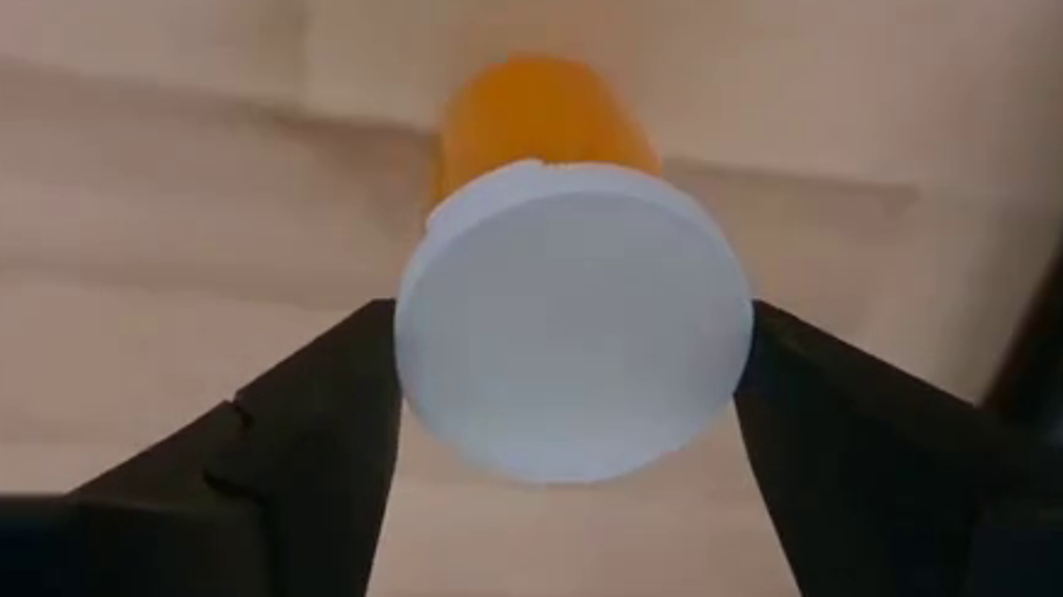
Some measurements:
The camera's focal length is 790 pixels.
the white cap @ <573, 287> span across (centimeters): 4.2
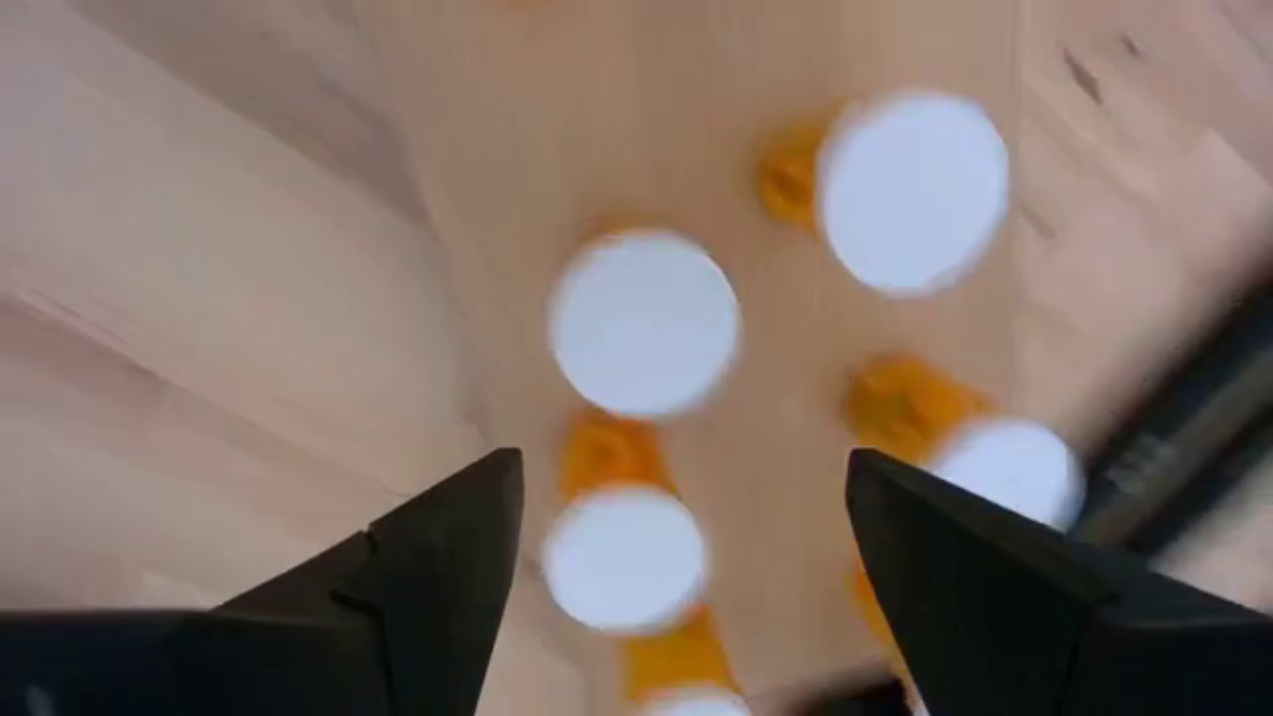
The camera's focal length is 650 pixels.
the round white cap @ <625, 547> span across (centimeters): 4.5
